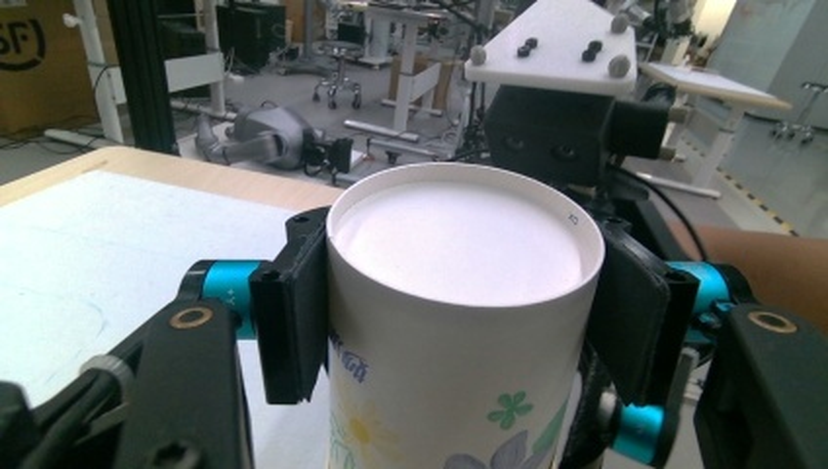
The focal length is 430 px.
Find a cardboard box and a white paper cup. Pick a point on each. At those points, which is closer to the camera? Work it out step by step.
Cardboard box: at (47, 100), depth ≈ 199.7 cm
White paper cup: at (467, 249), depth ≈ 8.2 cm
Comparison: 8.2 < 199.7
Closer: white paper cup
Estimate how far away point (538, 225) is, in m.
0.090
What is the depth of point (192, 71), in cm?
218.5
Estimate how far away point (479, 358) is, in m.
0.066
